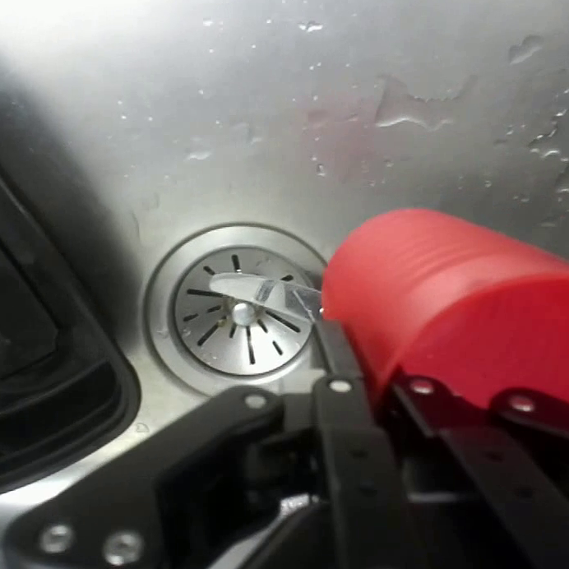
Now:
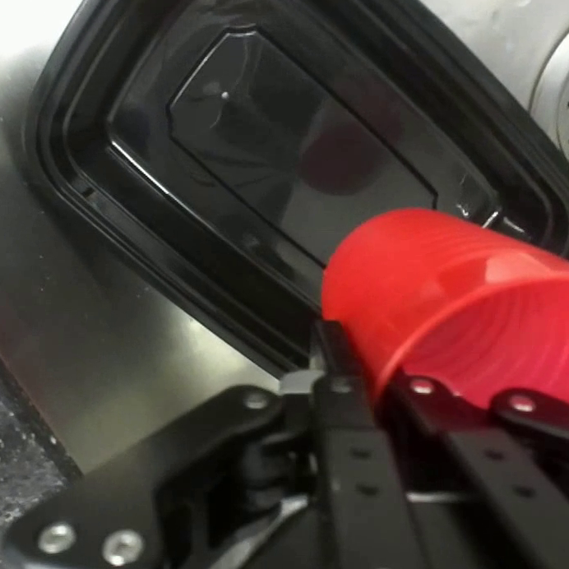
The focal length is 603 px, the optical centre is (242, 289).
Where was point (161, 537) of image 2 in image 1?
on the gripper
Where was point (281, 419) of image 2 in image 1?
on the gripper
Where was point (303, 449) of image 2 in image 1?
on the gripper
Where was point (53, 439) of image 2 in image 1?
out of view
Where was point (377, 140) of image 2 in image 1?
[21, 273]
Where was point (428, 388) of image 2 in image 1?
on the gripper
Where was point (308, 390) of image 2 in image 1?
on the gripper
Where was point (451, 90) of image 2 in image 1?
[51, 266]
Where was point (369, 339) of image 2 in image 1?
on the gripper
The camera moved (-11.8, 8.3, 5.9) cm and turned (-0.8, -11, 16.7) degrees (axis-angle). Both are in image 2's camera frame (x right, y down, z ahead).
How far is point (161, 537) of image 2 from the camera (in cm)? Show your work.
Match in image 1: it moves with the camera, so can't triangulate
Depth ≈ 8.8 cm
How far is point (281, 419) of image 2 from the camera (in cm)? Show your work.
Match in image 1: it moves with the camera, so can't triangulate
Depth ≈ 12.0 cm
